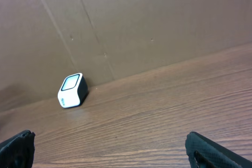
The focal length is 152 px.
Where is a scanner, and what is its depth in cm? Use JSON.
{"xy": [72, 90], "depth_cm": 55.6}
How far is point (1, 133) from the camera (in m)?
0.61
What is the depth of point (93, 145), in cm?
36.2
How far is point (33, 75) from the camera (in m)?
0.73
